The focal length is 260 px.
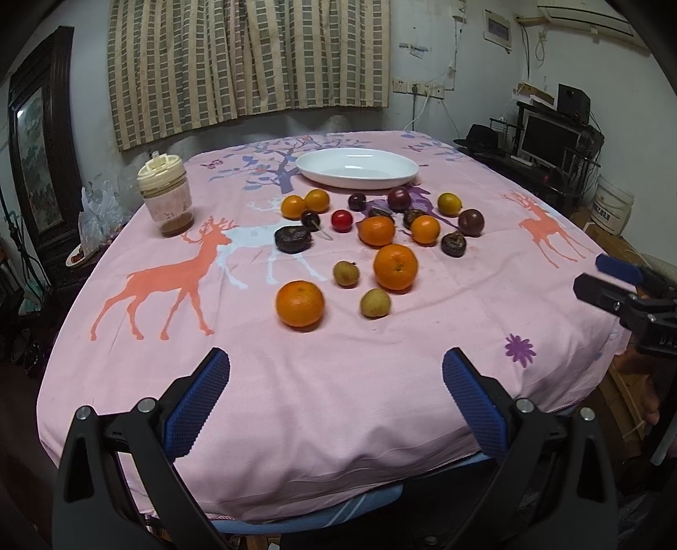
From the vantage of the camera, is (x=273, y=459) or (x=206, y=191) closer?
(x=273, y=459)

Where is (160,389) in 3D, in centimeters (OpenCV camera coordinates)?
(-14.2, 9.1, 16.3)

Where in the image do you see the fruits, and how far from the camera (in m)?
(377, 231), 0.296 m

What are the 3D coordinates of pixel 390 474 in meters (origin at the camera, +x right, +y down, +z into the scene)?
(0.045, 0.158, 0.162)

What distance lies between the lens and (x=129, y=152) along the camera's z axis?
95.7 cm

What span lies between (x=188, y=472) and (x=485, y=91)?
1.977 m

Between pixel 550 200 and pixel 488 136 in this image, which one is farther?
pixel 488 136

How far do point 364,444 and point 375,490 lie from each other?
22.8 centimetres

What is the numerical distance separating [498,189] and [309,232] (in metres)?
0.451

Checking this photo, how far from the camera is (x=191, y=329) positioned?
8.47 inches

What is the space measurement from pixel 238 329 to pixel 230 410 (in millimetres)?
82

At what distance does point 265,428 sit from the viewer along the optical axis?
14.3 centimetres

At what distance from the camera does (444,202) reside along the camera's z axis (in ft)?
1.222

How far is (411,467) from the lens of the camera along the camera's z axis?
0.520 feet

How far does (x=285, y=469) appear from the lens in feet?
0.427

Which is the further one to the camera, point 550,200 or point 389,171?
point 550,200

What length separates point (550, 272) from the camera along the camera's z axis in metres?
0.265

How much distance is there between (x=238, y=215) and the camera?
0.385 m

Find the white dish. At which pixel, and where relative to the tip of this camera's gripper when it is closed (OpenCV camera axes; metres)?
(358, 168), offset (0.052, -0.279, 0.413)
